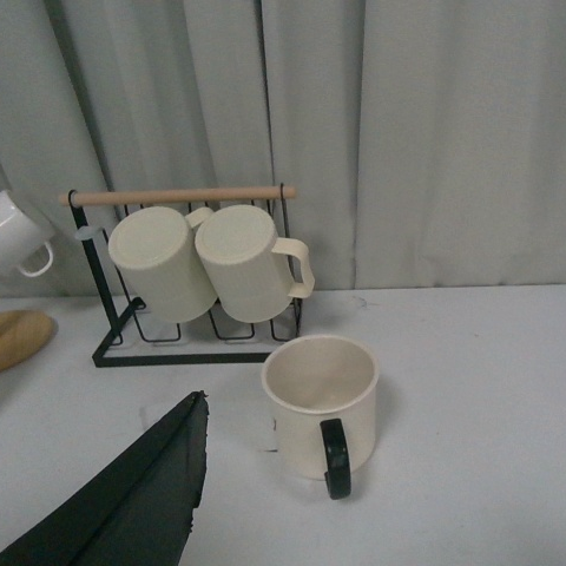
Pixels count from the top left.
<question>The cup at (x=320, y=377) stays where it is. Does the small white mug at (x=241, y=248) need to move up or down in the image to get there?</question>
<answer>down</answer>
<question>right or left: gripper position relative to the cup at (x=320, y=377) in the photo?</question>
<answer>right</answer>
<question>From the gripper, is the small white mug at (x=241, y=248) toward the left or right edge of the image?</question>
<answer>left</answer>
